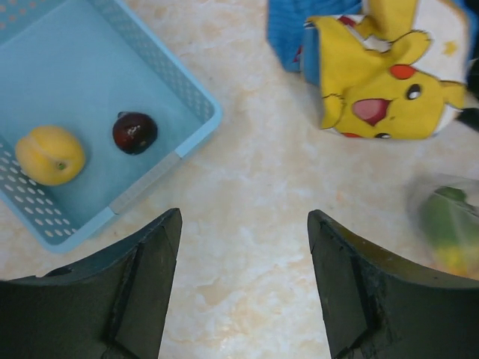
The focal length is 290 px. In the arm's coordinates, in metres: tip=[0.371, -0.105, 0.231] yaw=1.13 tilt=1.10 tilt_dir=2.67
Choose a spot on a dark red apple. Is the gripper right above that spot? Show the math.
Dark red apple: at (135, 130)
Going straight down, the gripper lands at: (235, 235)
Gap right in the image: about -0.112 m
Gap up in the image: about 0.112 m
Image right, in the arm's axes = (cos(yaw), sin(yaw)) = (cos(1.13), sin(1.13)) = (0.427, 0.904)
Image up, in the arm's axes = (-sin(yaw), cos(yaw)) = (-0.904, 0.427)
Move = gap right * image right + gap up * image up = -0.112 * (0.427, 0.904) + 0.112 * (-0.904, 0.427) = (-0.149, -0.053) m
Target = tip + move = (0.371, -0.105) + (-0.149, -0.053) = (0.222, -0.158) m
Distance to move = sqrt((-0.149)^2 + (-0.053)^2) = 0.158 m
Lined up (within 0.02 m)? 0.158 >= 0.02, so no
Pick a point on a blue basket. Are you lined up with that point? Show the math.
Blue basket: at (82, 63)
Going straight down, the gripper lands at: (235, 235)
Gap right in the image: about -0.199 m
Gap up in the image: about 0.215 m
Image right, in the arm's axes = (cos(yaw), sin(yaw)) = (cos(1.13), sin(1.13)) = (0.427, 0.904)
Image up, in the arm's axes = (-sin(yaw), cos(yaw)) = (-0.904, 0.427)
Move = gap right * image right + gap up * image up = -0.199 * (0.427, 0.904) + 0.215 * (-0.904, 0.427) = (-0.279, -0.088) m
Target = tip + move = (0.371, -0.105) + (-0.279, -0.088) = (0.092, -0.193) m
Distance to move = sqrt((-0.279)^2 + (-0.088)^2) = 0.293 m
Lined up (within 0.02 m)? 0.293 >= 0.02, so no
